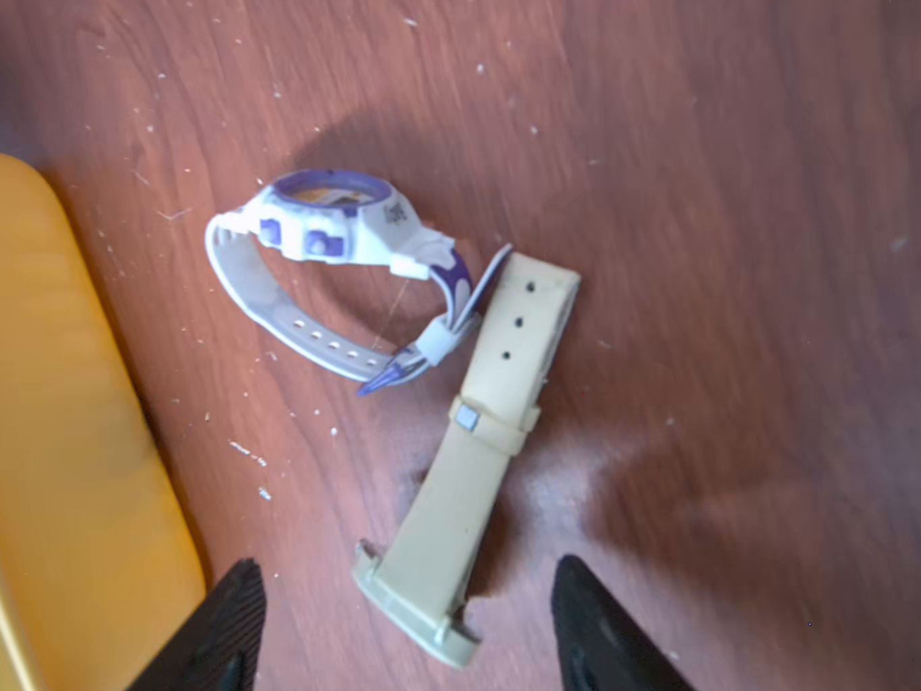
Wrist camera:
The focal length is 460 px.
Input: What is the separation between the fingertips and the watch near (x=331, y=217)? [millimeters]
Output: 72 millimeters.
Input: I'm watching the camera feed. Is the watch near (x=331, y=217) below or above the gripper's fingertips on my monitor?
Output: Above.
